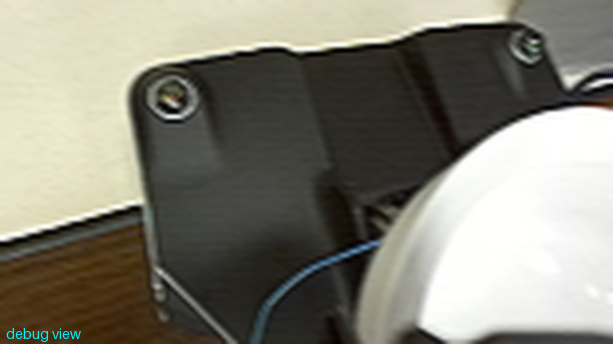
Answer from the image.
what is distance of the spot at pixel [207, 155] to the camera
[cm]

Roughly 42.7 cm from the viewpoint.

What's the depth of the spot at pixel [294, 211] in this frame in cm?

It's 42.5 cm away.

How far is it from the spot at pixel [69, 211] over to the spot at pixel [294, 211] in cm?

The distance is about 45.5 cm.

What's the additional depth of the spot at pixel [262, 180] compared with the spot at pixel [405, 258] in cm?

Roughly 27.1 cm.

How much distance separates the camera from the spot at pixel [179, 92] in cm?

Looks like 42.7 cm.

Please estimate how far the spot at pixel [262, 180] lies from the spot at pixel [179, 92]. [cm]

approx 14.5 cm

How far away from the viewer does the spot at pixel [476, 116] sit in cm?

That's 52.5 cm.

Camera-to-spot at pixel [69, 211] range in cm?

The camera is 62.6 cm from the spot at pixel [69, 211].

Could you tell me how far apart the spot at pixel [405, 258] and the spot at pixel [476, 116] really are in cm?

Close to 43.3 cm.

